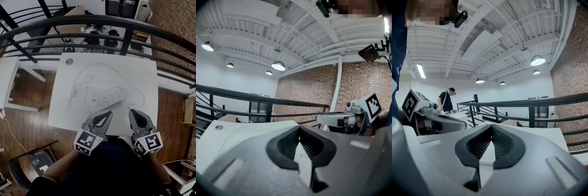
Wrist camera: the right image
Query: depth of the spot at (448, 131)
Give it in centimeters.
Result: Somewhere near 11.1 centimeters.
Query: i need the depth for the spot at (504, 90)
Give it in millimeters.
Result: 5756 millimeters from the camera.
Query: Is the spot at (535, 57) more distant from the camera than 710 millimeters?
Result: yes
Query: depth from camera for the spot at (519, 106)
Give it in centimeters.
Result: Approximately 63.9 centimeters.
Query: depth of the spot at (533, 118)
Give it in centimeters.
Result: 51.5 centimeters.
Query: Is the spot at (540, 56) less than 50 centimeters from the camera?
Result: no
